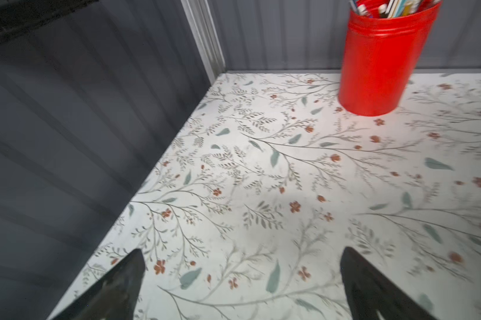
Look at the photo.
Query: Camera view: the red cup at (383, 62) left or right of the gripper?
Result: right
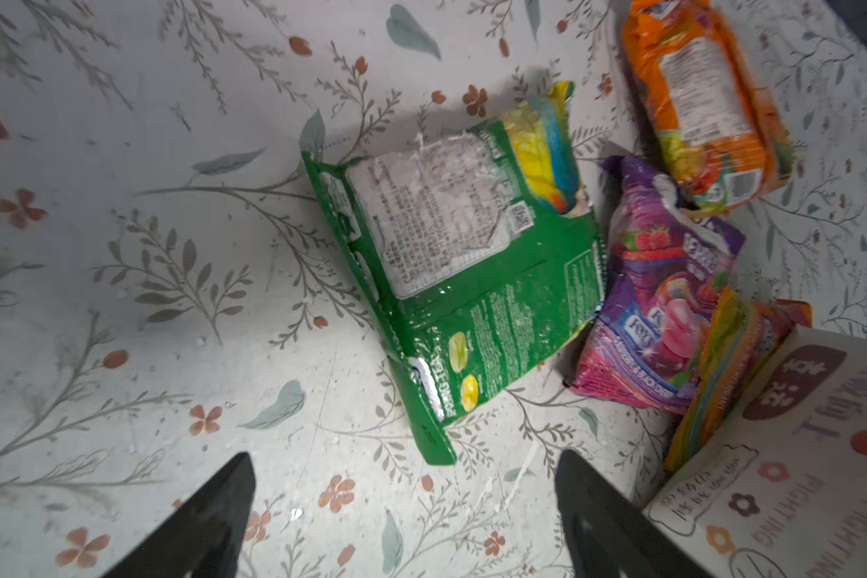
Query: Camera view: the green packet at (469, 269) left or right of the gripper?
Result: right
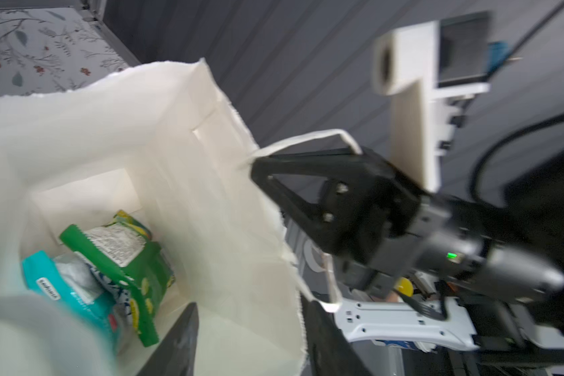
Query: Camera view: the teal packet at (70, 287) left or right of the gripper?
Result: left
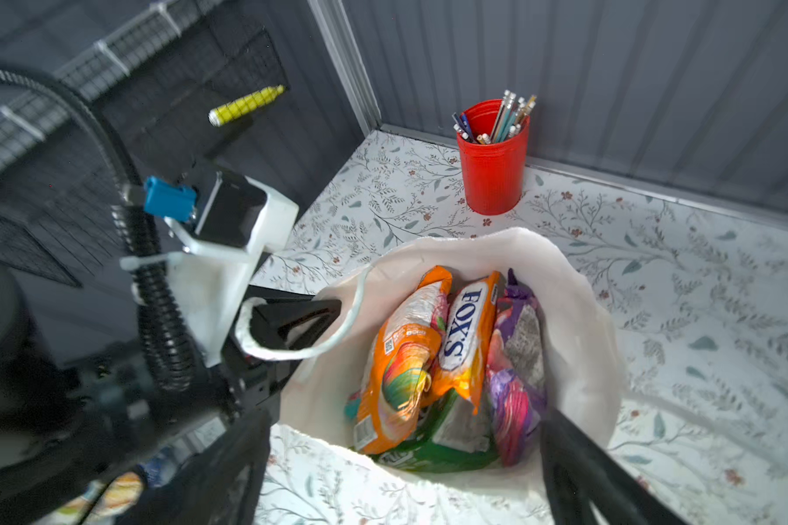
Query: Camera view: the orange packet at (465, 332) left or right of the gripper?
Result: right
